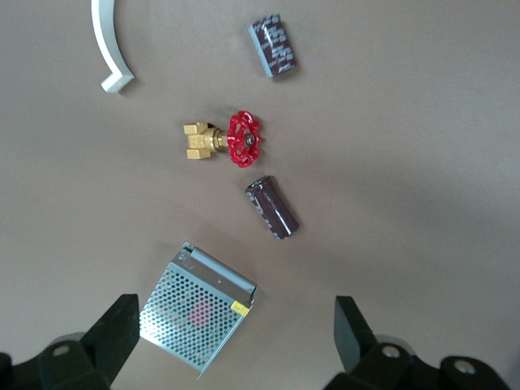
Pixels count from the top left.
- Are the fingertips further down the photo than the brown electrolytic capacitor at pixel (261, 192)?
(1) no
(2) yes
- (2) yes
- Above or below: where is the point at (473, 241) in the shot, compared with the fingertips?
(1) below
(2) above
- (2) above
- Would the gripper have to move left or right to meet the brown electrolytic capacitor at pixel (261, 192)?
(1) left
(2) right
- (2) right
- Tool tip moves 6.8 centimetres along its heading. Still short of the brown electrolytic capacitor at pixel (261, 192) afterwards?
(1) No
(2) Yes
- (2) Yes
